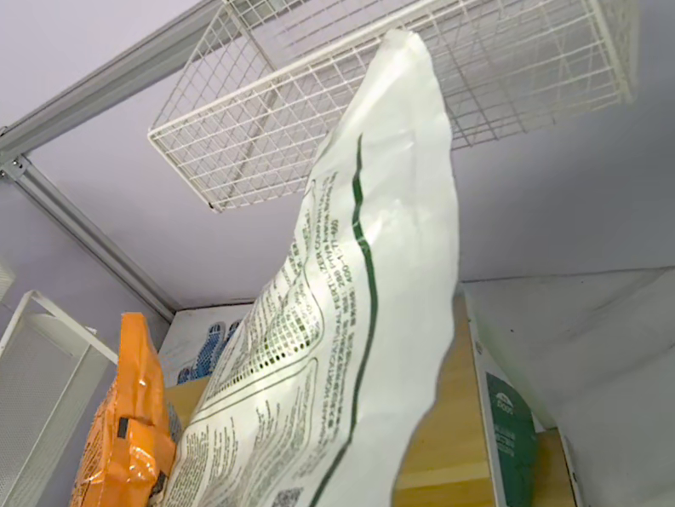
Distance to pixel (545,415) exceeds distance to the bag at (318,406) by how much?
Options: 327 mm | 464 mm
327 mm
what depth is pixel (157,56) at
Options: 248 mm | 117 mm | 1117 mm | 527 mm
527 mm
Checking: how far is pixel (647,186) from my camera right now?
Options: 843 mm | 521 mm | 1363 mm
521 mm
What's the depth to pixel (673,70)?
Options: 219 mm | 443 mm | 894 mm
443 mm
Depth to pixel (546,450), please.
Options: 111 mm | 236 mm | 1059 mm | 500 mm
500 mm
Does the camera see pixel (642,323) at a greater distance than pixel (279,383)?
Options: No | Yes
Yes
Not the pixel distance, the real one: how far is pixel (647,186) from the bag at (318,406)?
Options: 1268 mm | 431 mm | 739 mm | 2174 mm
431 mm
